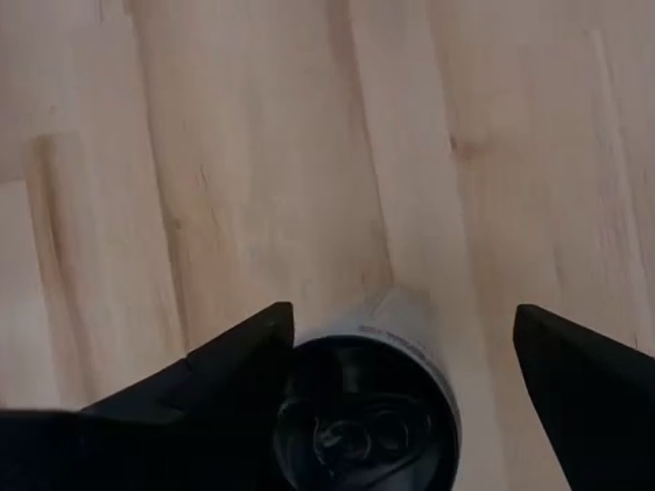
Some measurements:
[request] Depth reading at the spot at 294,182?
[reply] 273 millimetres
[request] For this image, is the camera closer to the spot at 90,266 or not, when compared with the spot at 399,172?
[reply] nope
[request] Range to the spot at 651,25?
[reply] 230 millimetres
[request] Distance from camera to the spot at 324,257: does it exceed 660 millimetres?
[reply] nope
[request] Estimate the camera's range to the spot at 360,246.
[reply] 264 millimetres
[request] Distance from camera to the spot at 232,169: does it exceed 100 millimetres?
[reply] yep
[request] What's the straight distance from the spot at 651,25 over to the spot at 360,246?
[reply] 205 millimetres
